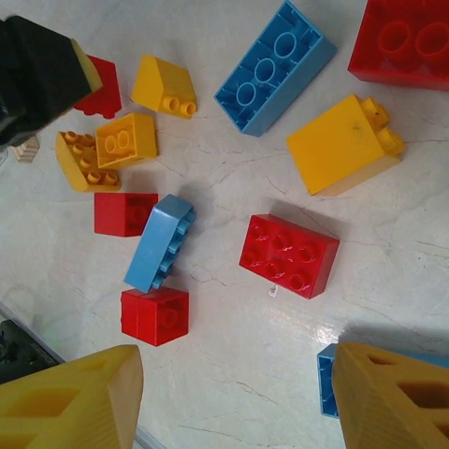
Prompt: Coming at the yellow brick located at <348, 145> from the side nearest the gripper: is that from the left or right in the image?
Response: left

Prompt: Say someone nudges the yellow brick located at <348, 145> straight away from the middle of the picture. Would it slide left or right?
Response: right

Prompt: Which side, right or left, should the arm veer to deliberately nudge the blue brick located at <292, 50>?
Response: right

